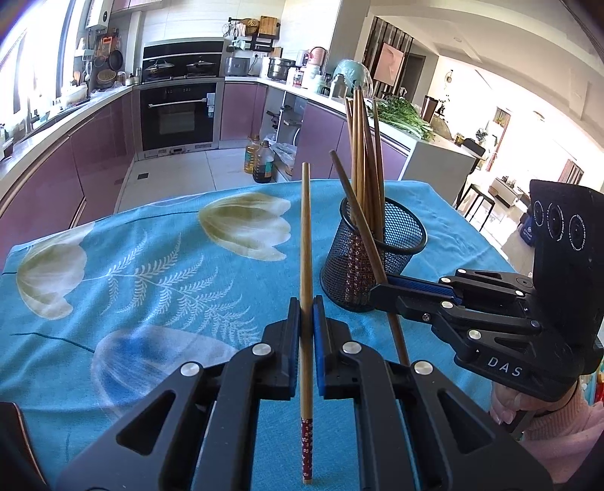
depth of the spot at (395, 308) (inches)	5.3
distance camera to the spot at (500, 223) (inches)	115.9
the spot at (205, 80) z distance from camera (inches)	64.7
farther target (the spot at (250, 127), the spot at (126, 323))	spot at (250, 127)
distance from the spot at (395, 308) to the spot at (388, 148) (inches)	32.6
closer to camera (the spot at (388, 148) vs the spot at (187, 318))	spot at (187, 318)
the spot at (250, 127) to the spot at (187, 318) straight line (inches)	97.8
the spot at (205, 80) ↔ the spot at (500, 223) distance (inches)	184.5
